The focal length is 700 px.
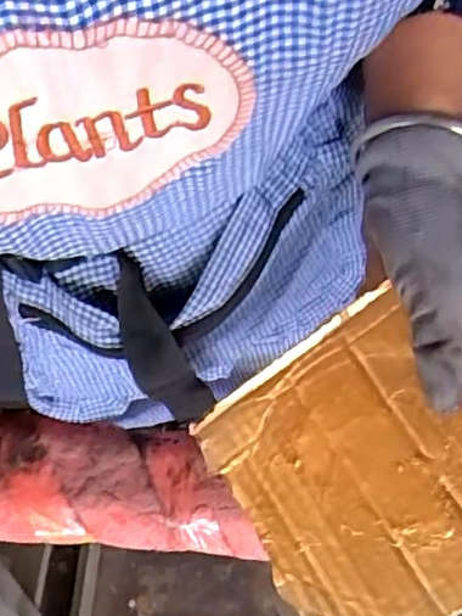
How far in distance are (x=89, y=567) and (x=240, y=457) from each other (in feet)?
3.036

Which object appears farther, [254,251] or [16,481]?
[16,481]

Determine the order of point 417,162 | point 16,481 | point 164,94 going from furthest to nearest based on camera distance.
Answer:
point 16,481 → point 417,162 → point 164,94

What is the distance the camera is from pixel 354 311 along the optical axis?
0.382 metres

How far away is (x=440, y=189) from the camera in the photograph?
340mm

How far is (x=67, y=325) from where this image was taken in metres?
0.395

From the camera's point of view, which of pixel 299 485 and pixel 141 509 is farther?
pixel 141 509

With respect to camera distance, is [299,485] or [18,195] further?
[299,485]

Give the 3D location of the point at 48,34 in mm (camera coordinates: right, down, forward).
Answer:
(-54, -79, 218)

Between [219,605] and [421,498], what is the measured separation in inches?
38.21

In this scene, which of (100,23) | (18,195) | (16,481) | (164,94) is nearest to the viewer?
(100,23)

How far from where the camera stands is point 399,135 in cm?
34.9

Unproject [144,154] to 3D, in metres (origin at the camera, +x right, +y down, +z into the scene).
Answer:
(-0.033, -0.058, 0.277)

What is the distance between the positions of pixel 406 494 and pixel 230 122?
0.206 metres

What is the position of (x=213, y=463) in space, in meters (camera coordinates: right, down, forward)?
(-0.010, 0.090, 0.399)

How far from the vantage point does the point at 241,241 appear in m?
0.394

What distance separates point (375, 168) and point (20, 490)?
1.141ft

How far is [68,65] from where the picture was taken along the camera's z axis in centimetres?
22.7

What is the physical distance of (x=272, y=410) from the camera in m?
0.390

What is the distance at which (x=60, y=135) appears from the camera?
0.835ft

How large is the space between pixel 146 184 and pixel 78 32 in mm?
83

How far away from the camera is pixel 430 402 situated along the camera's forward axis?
347 mm

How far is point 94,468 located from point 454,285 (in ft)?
1.044
